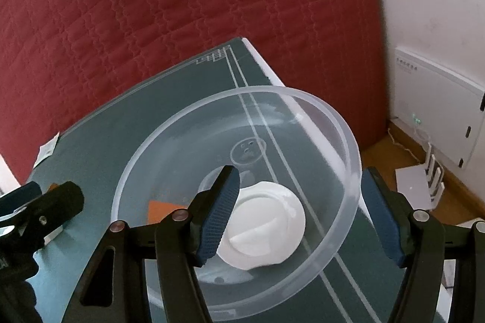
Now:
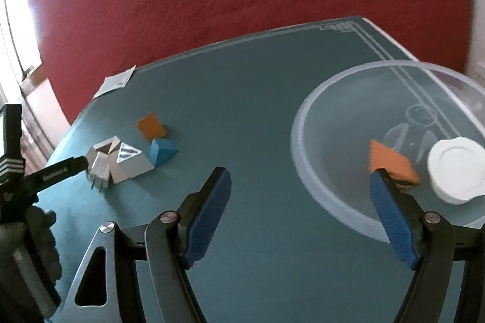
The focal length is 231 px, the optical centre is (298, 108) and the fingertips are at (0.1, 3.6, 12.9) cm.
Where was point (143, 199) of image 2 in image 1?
[60, 259]
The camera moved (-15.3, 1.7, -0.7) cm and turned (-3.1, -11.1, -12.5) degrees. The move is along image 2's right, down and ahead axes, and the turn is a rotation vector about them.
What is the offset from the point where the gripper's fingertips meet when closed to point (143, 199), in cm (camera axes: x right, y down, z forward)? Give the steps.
Match in image 1: (60, 259)
Lens distortion: too large to triangulate
Depth ≈ 19.8 cm
Right of the camera ≈ -17.3 cm
Down from the camera ≈ 10.1 cm
Offset = (right, down, depth) - fingertips = (-17.3, 10.1, 19.8) - (0.1, 3.6, 12.9) = (-17.4, 6.5, 6.9) cm
Would the fingertips close on that exact spot? no
